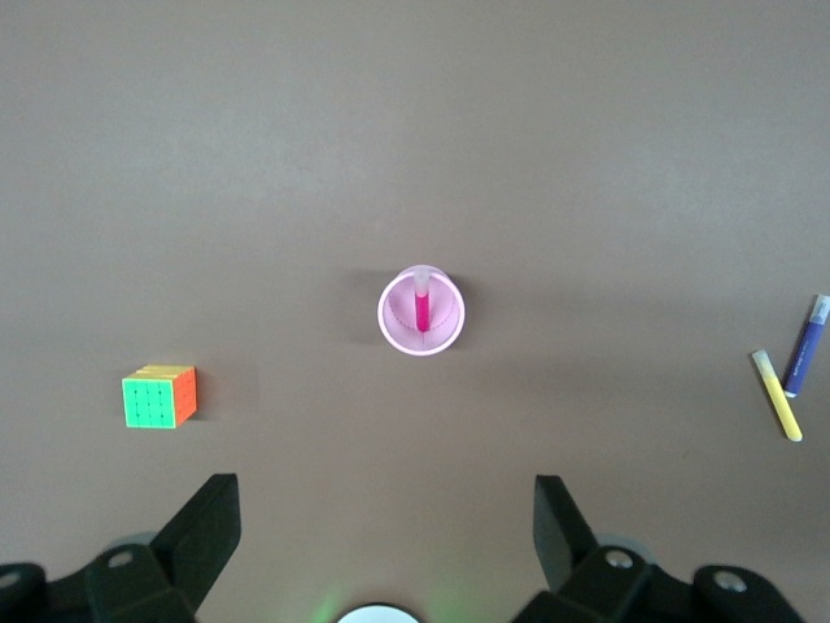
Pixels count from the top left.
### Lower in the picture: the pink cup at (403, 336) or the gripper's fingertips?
the gripper's fingertips

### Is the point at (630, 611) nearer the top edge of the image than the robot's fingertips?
no

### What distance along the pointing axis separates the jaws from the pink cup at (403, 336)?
40.6 centimeters

